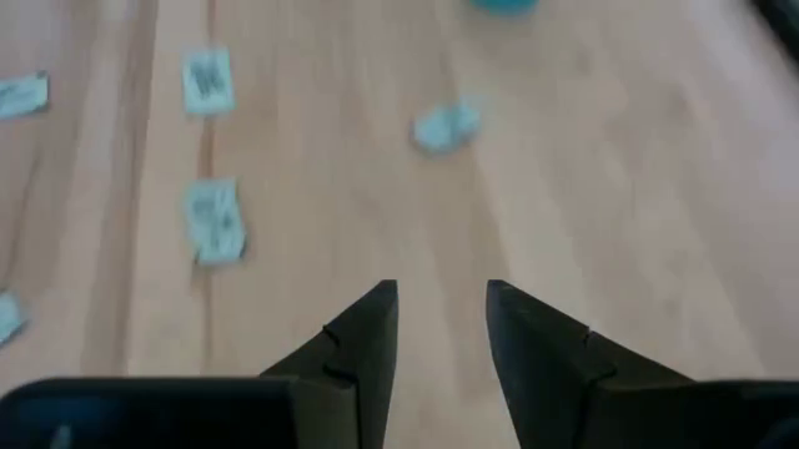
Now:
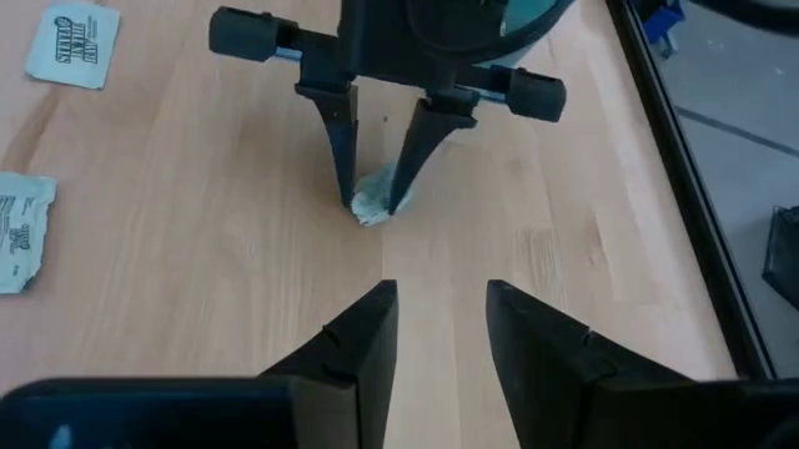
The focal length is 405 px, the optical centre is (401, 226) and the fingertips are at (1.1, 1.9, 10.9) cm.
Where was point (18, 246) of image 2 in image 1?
[227, 226]
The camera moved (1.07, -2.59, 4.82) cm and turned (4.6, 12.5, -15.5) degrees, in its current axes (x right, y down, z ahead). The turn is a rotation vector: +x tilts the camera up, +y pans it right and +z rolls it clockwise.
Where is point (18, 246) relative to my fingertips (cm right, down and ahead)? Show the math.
In image 1: (227, 226)
Lens distortion: small
Without the rotation = (227, 226) rotated by (-4.6, -12.5, 15.5) degrees = (114, 195)
Shift in x = 114 - 18 = 96 px
Pixels from centre = 114 - 401 = -287 px
Depth = (focal length · move right - pixels from centre · move ahead) / shift = (405 · 1.07 - (-287) · 4.82) / 96 = (433.35 - (-1383.34)) / 96 = 1816.69 / 96 = 18.9 cm
Right of the camera ≈ -18.1 cm
Down from the camera ≈ 0.9 cm
Offset = (right, down, depth) - fingertips = (-18.1, 0.9, 18.9) - (1.1, 1.9, 10.9) = (-19.2, -1.0, 8.0) cm
Between the fingers? no
